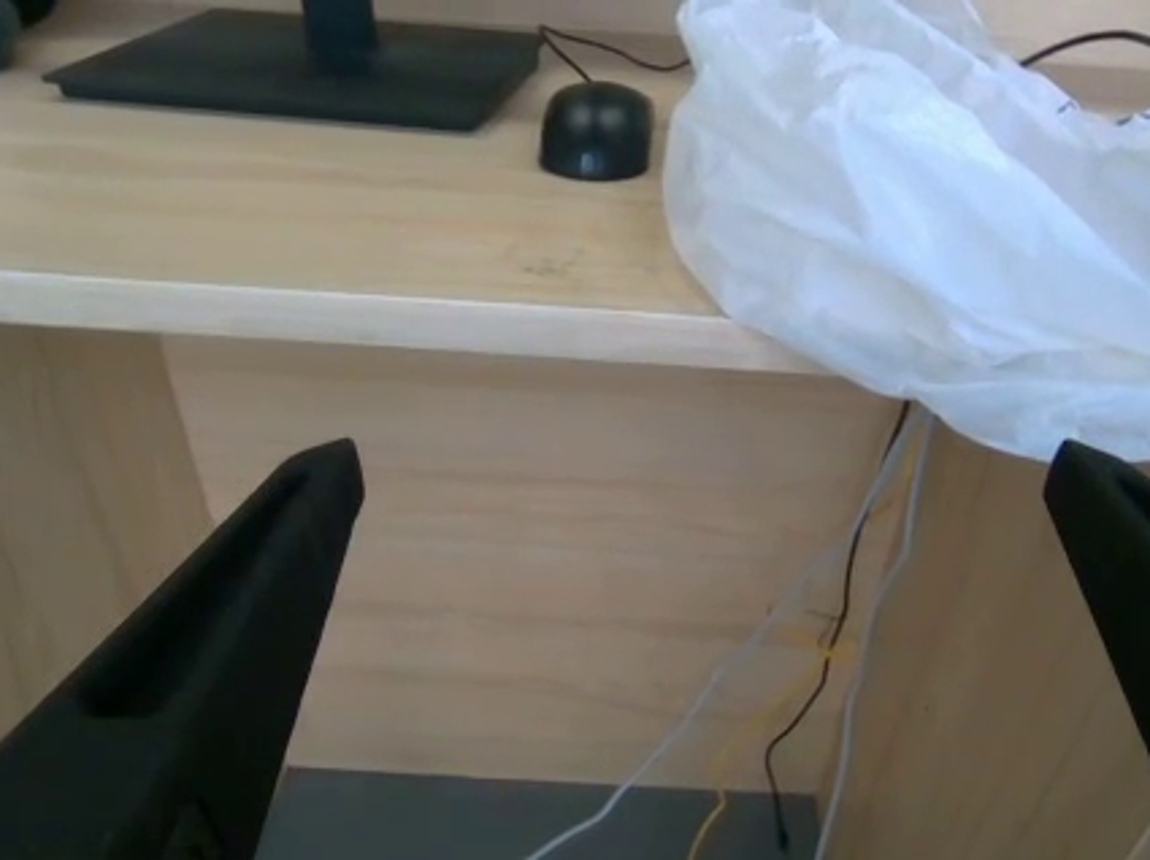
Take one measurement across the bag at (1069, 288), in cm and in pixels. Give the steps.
Real span ≈ 8.9 cm
Endpoints: (1018, 451), (1123, 121)
Span in pixels = sqrt((1123 - 1018)^2 + (451 - 121)^2) = 346 px
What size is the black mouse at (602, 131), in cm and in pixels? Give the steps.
Real span ≈ 5.0 cm
Endpoints: (542, 131), (650, 131)
Span in pixels = 650 - 542 = 108 px
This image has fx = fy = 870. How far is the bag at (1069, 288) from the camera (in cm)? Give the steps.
Depth = focal length * real span / span in pixels = 870 * 8.9 / 346 = 22.4 cm
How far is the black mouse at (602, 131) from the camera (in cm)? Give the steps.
Depth = focal length * real span / span in pixels = 870 * 5.0 / 108 = 40.3 cm
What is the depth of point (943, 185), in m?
0.23
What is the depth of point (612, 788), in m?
1.14
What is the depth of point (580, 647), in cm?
101.5
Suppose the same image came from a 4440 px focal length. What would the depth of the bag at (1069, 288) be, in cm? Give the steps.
Depth = focal length * real span / span in pixels = 4440 * 8.9 / 346 = 114.2 cm
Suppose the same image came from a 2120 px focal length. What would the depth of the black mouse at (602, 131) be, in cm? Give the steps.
Depth = focal length * real span / span in pixels = 2120 * 5.0 / 108 = 98.1 cm
